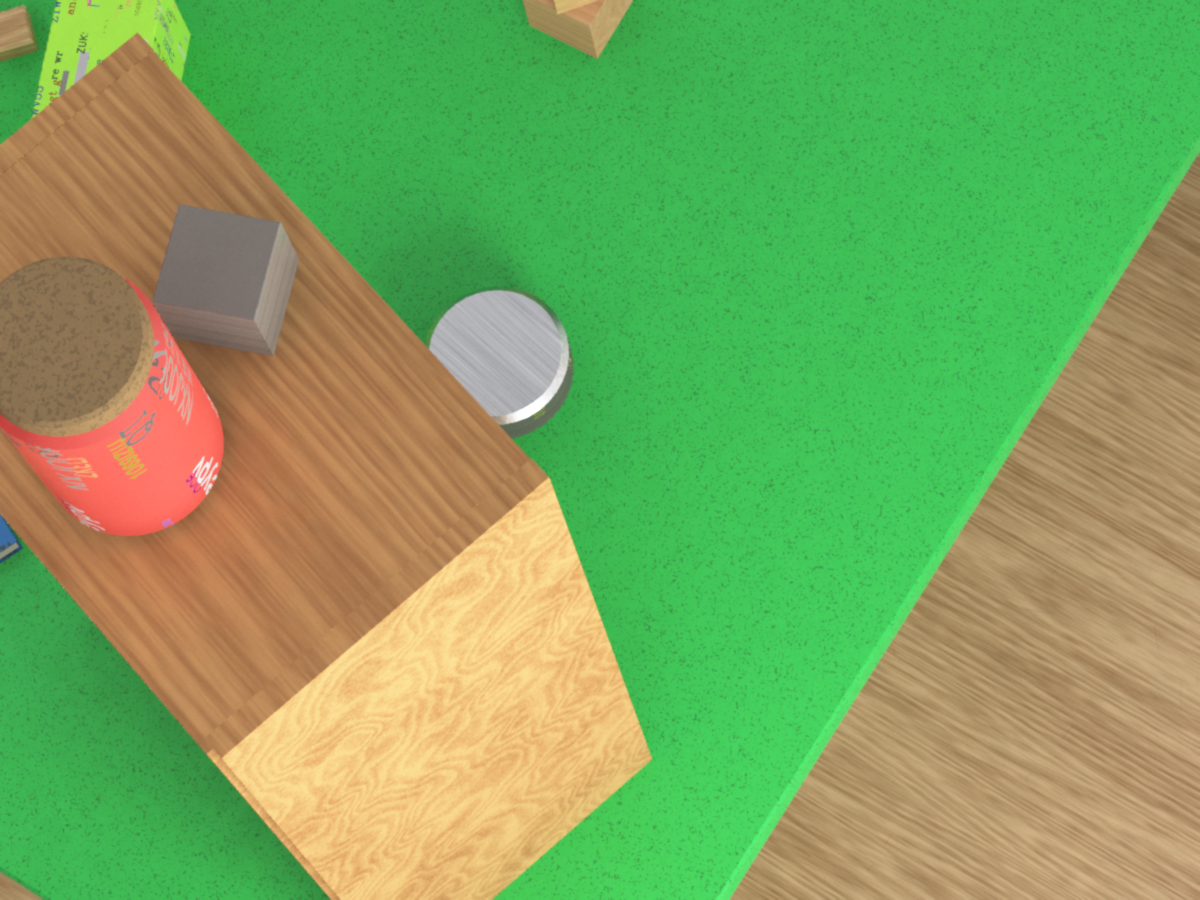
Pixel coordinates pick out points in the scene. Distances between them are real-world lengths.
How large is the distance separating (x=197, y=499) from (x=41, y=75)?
65.0cm

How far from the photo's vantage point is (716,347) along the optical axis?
216.4 cm

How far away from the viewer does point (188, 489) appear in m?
1.579

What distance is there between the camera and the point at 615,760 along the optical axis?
2037mm

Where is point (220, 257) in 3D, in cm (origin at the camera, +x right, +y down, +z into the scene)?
(-16.3, -8.2, 159.1)

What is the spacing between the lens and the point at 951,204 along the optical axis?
2.178m

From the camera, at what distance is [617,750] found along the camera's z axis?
2023 mm

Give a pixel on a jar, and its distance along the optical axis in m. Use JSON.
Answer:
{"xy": [103, 398], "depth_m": 1.468}

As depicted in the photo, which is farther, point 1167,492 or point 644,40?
point 1167,492

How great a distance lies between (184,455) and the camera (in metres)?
1.552

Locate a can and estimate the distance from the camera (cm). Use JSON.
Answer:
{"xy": [506, 355], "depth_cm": 213.8}

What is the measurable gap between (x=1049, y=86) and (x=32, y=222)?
75.7 centimetres

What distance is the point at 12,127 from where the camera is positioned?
225.2 cm

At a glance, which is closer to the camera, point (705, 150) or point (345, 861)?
point (345, 861)

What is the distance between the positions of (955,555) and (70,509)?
155.7 centimetres

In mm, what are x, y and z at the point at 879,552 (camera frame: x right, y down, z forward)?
(159, 58, 2117)

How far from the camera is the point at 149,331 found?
4.852ft

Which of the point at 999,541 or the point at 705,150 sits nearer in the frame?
the point at 705,150

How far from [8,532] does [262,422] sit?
22.78 inches
